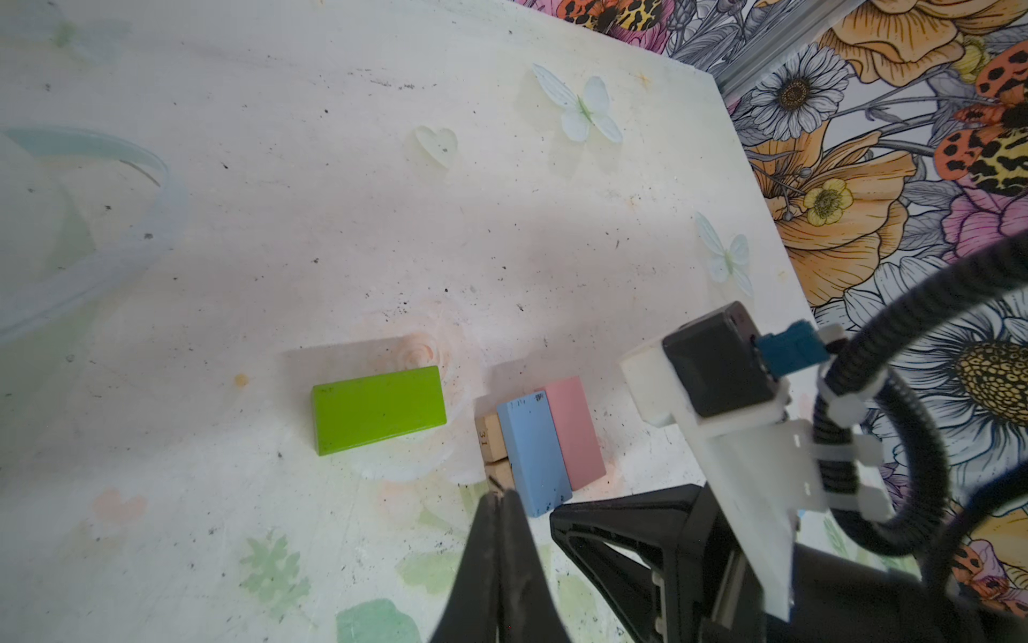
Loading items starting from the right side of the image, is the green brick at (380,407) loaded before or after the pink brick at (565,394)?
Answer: After
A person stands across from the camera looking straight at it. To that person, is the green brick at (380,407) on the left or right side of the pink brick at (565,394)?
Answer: Right
